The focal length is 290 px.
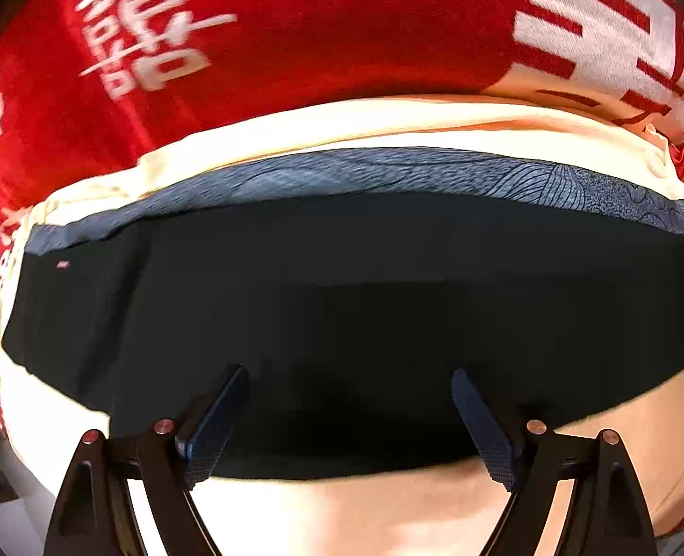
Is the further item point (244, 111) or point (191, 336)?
point (244, 111)

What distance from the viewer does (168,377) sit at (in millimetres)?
130

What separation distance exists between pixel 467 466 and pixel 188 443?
111mm

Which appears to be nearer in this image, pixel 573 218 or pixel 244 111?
pixel 573 218

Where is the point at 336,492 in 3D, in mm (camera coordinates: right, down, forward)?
(-3, 96, 103)

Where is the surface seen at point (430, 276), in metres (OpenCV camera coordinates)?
(0.039, -0.001, 0.124)

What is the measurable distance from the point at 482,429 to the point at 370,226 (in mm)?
100

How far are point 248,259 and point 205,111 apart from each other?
13.3 cm

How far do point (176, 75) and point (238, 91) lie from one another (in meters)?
0.049

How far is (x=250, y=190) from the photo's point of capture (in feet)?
0.497

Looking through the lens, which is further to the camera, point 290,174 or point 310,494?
point 290,174

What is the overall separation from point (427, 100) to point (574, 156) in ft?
0.342

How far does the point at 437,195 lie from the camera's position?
134 mm

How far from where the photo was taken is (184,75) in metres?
0.137

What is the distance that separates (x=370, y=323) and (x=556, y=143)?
164 millimetres

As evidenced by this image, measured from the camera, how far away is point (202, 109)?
17.1cm

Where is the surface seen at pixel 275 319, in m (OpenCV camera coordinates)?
(-0.031, 0.019, 0.130)

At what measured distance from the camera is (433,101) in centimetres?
14.6

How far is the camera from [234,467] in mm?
112

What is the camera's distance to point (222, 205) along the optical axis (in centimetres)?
15.6

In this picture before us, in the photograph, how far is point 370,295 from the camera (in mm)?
126
